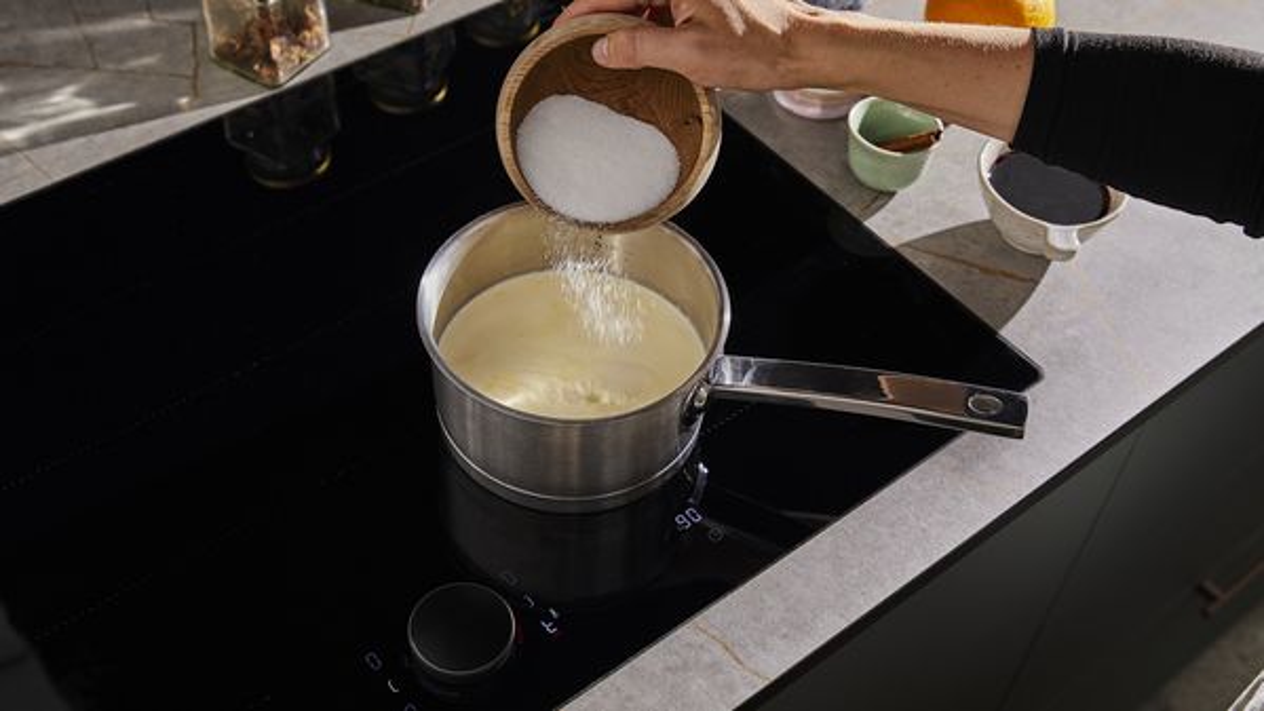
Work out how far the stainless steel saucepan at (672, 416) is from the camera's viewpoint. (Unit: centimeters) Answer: 114.6cm
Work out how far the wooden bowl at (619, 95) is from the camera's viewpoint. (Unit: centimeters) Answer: 118.4cm
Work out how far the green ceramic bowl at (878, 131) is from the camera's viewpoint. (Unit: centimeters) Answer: 138.4cm
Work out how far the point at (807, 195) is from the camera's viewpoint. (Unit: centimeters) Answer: 136.7cm
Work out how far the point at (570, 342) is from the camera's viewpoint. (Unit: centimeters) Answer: 125.0cm
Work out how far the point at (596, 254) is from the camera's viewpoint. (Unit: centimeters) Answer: 126.3cm
